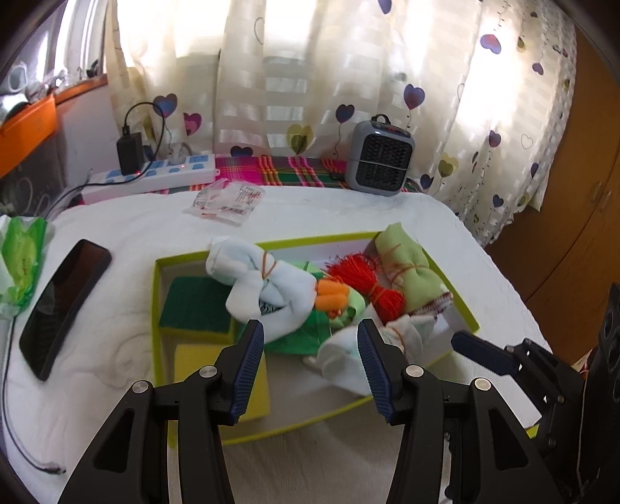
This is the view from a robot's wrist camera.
- For my depth test, please say which of the lime-green shallow box at pixel (157,295) and the power strip at pixel (155,175) is the farther object.
- the power strip
- From the camera, how far is the surface at (212,126) (mm)? No need to be exact.
- approximately 376 mm
- I need to know: is the yellow sponge at pixel (193,360) over 280 mm from the camera?
- nope
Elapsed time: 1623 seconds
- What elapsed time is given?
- 1623 seconds
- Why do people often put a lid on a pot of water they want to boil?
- A lid traps heat, so the water boils faster.
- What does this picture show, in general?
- A robot gripper is poised over a shallow box of bundled cloths, string and sponge-like blocks on a white-covered surface in front of a heart-patterned curtain.
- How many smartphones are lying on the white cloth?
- There is one smartphone on the white cloth.
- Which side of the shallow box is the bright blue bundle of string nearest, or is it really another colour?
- Red
